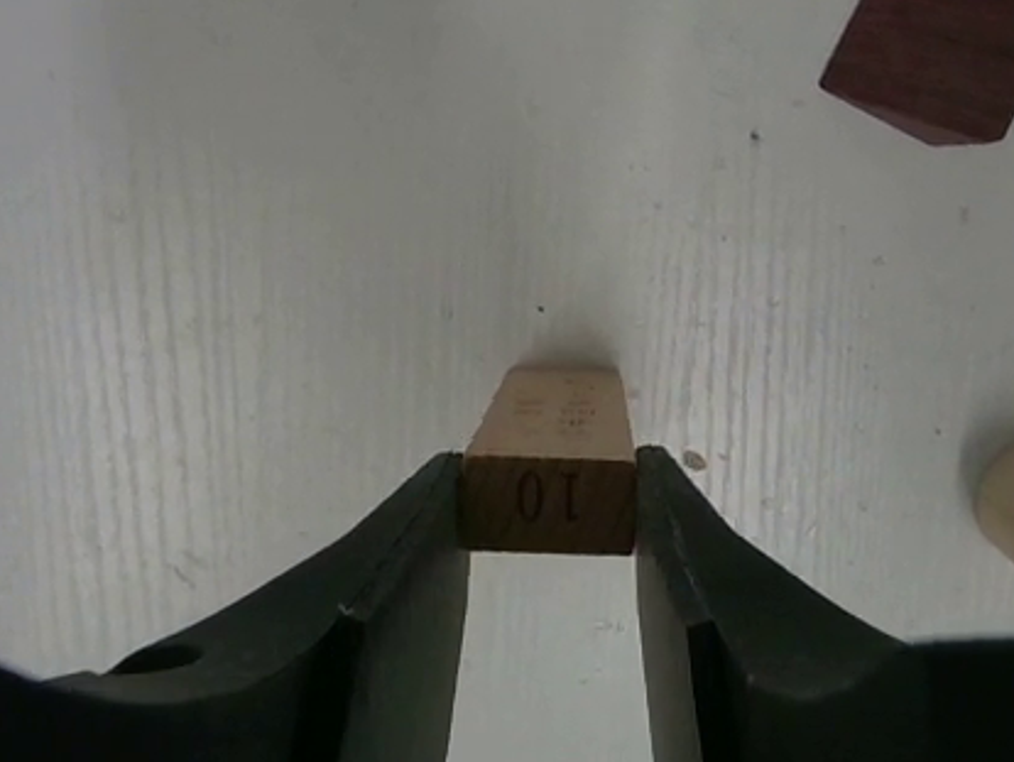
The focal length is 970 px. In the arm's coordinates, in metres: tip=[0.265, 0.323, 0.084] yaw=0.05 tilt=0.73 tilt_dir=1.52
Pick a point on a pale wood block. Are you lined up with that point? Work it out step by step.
Pale wood block: at (549, 456)
Spot straight below the gripper: (551, 472)
Offset right in the picture ≈ -0.001 m
Offset up in the picture ≈ 0.007 m
Picture right, in the arm's axes = (cos(yaw), sin(yaw)) = (cos(0.05), sin(0.05)) = (0.999, 0.050)
Picture up, in the arm's axes = (-sin(yaw), cos(yaw)) = (-0.050, 0.999)
Move = offset right × picture right + offset up × picture up = -0.001 × (0.999, 0.050) + 0.007 × (-0.050, 0.999) = (-0.001, 0.007) m
Target = tip + move = (0.265, 0.323) + (-0.001, 0.007) = (0.264, 0.330) m
Length of the move = √((-0.001)² + 0.007²) = 0.007 m
Lined up (within 0.02 m)? 0.007 < 0.02, so yes
